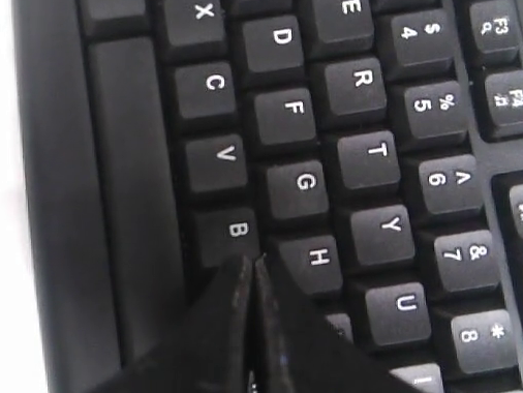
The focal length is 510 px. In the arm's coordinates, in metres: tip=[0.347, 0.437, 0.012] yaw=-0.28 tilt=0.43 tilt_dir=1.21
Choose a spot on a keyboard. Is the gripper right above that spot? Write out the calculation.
Keyboard: pixel (354, 115)
Where the gripper would land: (251, 316)
Gap right in the image ≈ 0.025 m
Gap up in the image ≈ 0.051 m
Image right, in the arm's axes = (cos(yaw), sin(yaw)) = (cos(-0.28), sin(-0.28)) = (0.961, -0.276)
Image up, in the arm's axes = (-sin(yaw), cos(yaw)) = (0.276, 0.961)
Move = gap right × image right + gap up × image up = 0.025 × (0.961, -0.276) + 0.051 × (0.276, 0.961) = (0.038, 0.042) m
Target = tip + move = (0.347, 0.437) + (0.038, 0.042) = (0.385, 0.479) m
Length of the move = √(0.038² + 0.042²) = 0.057 m
Lined up (within 0.02 m)? 0.057 ≥ 0.02, so no
